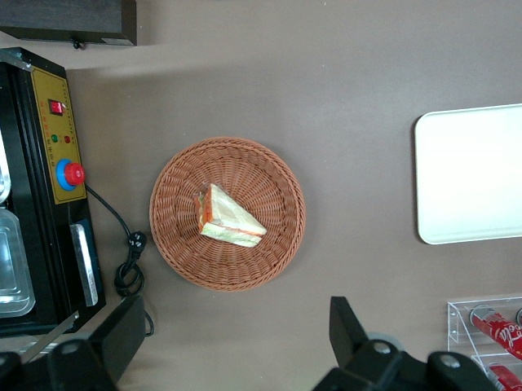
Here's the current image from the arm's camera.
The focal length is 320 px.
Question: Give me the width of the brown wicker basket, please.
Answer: About 28.9 cm across.

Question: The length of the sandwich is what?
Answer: That's around 14.2 cm.

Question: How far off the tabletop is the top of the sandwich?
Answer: Its top is 13.3 cm up.

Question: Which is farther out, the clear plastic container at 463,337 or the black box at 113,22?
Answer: Looks like the clear plastic container.

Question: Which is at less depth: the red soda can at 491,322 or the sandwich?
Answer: The sandwich is closer to the camera.

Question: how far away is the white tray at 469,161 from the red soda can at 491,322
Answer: Somewhere around 32.4 cm.

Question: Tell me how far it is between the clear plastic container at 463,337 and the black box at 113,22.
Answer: Just about 92.0 cm.

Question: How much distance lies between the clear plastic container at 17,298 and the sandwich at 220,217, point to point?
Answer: It comes to 36.5 cm.

